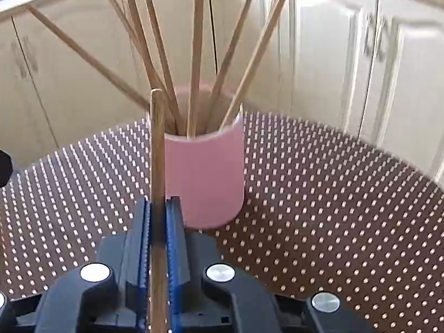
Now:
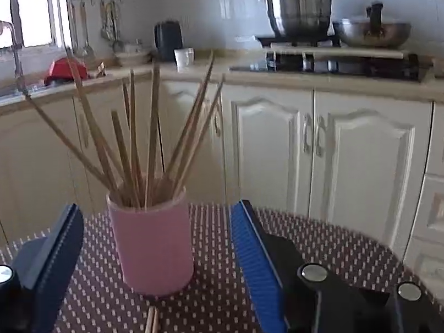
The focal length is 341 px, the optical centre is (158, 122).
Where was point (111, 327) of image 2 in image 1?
hidden
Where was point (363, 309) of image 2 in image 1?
on the gripper
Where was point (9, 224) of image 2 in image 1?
[55, 116]
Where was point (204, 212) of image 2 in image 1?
[260, 122]
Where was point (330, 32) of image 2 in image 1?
out of view
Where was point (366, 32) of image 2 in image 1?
out of view
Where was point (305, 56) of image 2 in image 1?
out of view
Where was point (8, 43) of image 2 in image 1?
out of view
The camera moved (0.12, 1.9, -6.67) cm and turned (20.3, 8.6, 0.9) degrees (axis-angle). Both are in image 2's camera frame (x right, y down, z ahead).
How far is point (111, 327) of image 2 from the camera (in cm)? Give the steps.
In image 1: hidden, so can't triangulate
Depth ≈ 28.8 cm
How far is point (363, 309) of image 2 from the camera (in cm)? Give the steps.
In image 1: it moves with the camera, so can't triangulate
Depth ≈ 6.3 cm
